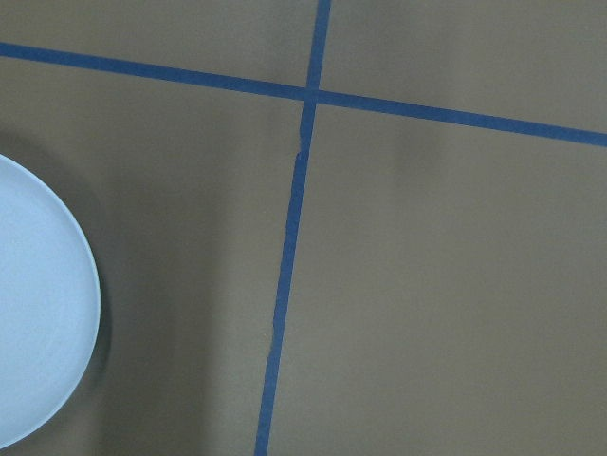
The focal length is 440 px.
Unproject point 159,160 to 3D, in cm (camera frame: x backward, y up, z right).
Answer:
(-33.7, 5.1, -11.1)

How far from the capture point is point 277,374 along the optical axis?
13.79 inches

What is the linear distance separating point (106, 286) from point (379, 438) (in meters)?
0.25

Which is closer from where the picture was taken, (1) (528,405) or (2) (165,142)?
(2) (165,142)

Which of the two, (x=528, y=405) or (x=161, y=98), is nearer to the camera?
(x=161, y=98)

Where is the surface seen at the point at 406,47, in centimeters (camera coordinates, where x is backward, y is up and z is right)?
(-34.1, 13.9, 7.9)

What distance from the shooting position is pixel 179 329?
1.132 feet

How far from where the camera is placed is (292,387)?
1.154ft

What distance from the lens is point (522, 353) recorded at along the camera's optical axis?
0.36m

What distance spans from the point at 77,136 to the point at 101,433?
23.3cm

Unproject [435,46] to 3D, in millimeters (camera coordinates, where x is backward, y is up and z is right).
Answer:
(-341, 140, 102)

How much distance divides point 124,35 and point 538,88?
0.32 meters

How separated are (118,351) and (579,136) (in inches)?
15.91

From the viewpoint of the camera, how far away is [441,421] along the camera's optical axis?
359mm

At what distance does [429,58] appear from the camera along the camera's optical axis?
0.34m

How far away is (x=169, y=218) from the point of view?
13.38 inches

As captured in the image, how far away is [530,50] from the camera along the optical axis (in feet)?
1.13

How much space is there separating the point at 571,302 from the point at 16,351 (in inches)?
17.42

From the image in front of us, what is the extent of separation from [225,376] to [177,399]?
0.136ft

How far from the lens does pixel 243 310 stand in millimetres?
347
